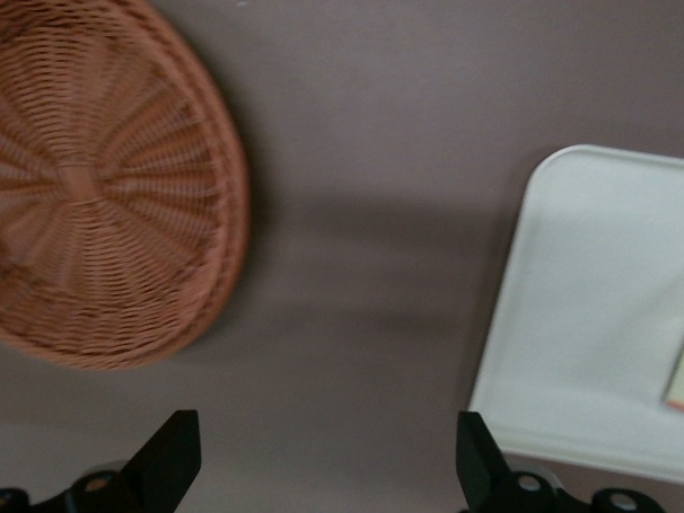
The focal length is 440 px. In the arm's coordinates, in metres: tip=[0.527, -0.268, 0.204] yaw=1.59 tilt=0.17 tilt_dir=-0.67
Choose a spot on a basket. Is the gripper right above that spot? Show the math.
Basket: pixel (124, 179)
Spot straight below the gripper: (375, 267)
Gap right in the image: about -0.194 m
Gap up in the image: about 0.073 m
Image right, in the arm's axes = (cos(yaw), sin(yaw)) = (cos(1.59), sin(1.59)) = (-0.019, 1.000)
Image up, in the arm's axes = (-sin(yaw), cos(yaw)) = (-1.000, -0.019)
Move = gap right * image right + gap up * image up = -0.194 * (-0.019, 1.000) + 0.073 * (-1.000, -0.019) = (-0.069, -0.195) m
Goal = tip + move = (0.527, -0.268) + (-0.069, -0.195) = (0.458, -0.463) m
Distance to move = sqrt((-0.069)^2 + (-0.195)^2) = 0.207 m
Lined up (within 0.02 m)? 0.207 >= 0.02, so no
